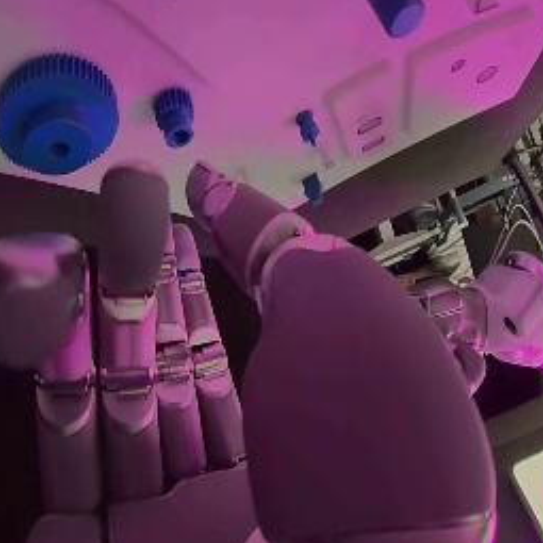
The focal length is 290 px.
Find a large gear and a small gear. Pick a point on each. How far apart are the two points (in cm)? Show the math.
Large gear: pixel (56, 113), depth ≈ 9.4 cm
Small gear: pixel (175, 113), depth ≈ 13.2 cm
Offset across the image ≈ 4.5 cm
Depth offset = 13.2 − 9.4 = 3.8 cm
Total distance = √(offset across the image² + depth offset²) = √(4.5² + 3.8²) = 5.9 cm
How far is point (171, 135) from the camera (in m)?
0.134
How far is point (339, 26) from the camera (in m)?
0.120
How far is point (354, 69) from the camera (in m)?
0.160
